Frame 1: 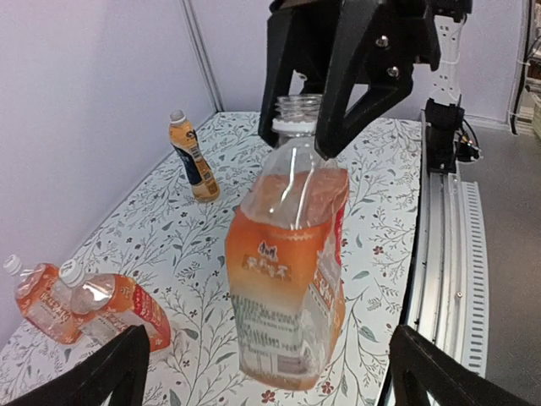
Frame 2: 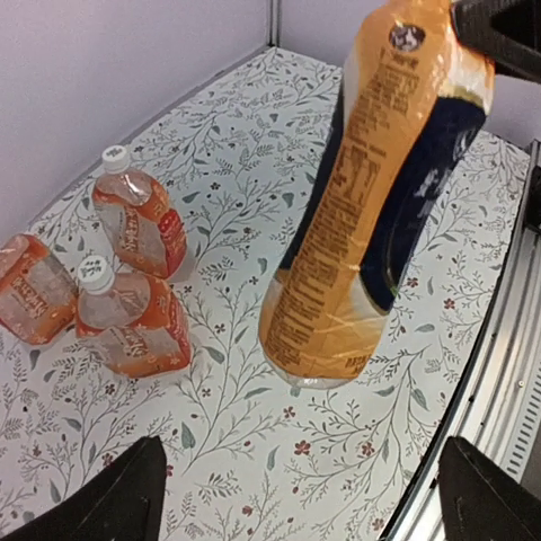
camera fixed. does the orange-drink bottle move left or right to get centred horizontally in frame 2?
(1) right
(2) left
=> 1
